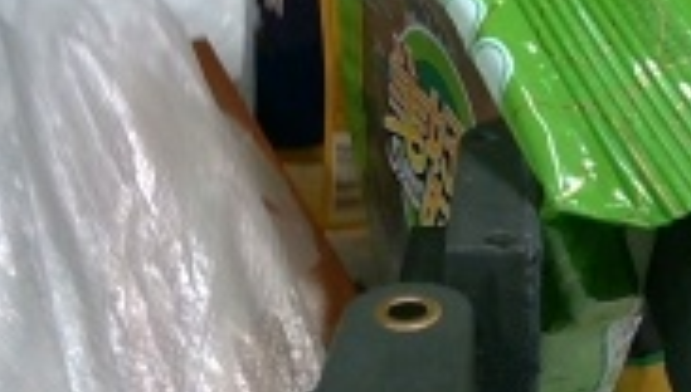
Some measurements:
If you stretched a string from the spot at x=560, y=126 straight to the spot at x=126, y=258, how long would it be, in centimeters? 9.4 centimeters or so.
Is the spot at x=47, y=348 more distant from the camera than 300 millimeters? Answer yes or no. no
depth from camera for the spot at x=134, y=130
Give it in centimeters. About 16.7 centimeters from the camera.
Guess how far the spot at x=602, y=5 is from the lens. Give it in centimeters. Maybe 8.6 centimeters.
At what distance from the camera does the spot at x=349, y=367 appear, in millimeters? Its depth is about 65 millimeters.
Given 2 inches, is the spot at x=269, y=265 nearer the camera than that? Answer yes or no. no
